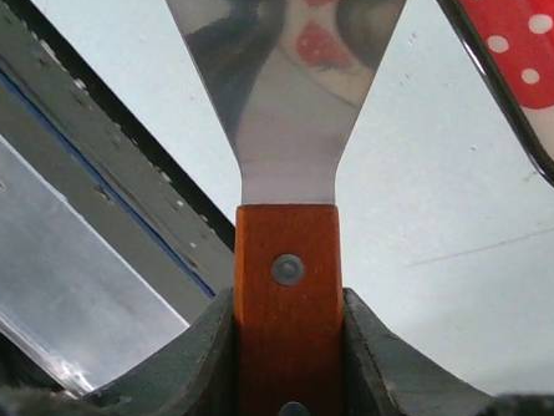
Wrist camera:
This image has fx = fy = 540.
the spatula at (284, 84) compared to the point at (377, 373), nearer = The point at (377, 373).
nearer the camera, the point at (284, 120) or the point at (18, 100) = The point at (284, 120).
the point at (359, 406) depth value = 88 mm.
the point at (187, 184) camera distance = 351 mm.
